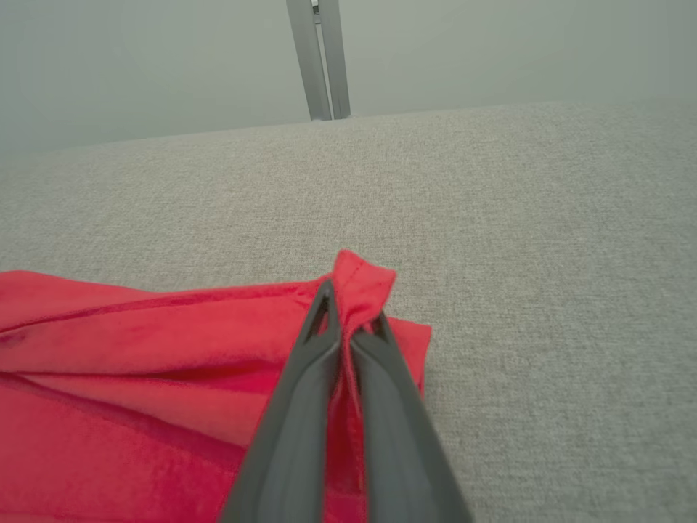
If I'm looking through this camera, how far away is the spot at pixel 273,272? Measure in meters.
0.198
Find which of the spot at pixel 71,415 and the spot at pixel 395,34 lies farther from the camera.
spot at pixel 395,34
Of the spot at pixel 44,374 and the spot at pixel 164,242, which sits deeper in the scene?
spot at pixel 164,242
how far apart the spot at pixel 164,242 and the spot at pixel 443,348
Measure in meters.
0.182
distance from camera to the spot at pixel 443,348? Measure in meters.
0.157
